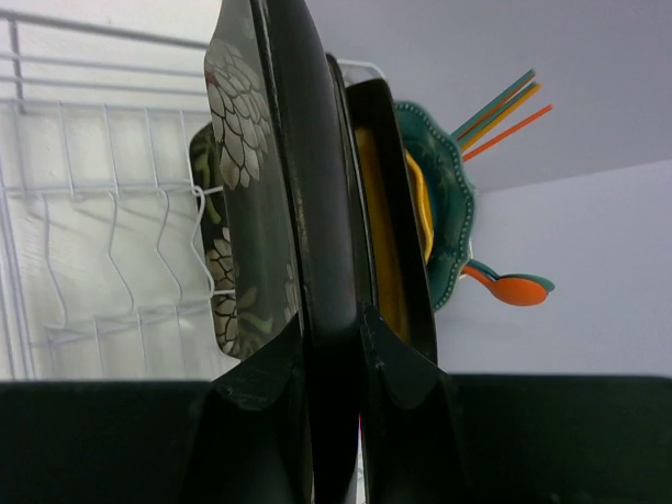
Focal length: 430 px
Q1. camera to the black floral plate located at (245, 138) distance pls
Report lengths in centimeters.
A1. 20.9 cm

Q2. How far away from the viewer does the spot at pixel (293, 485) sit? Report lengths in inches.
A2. 3.0 in

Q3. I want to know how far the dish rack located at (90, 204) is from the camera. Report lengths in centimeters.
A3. 34.1 cm

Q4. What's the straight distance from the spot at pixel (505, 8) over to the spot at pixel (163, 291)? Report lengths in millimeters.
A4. 382 mm

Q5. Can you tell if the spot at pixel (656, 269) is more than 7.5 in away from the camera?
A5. yes

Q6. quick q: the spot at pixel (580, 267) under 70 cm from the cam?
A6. yes

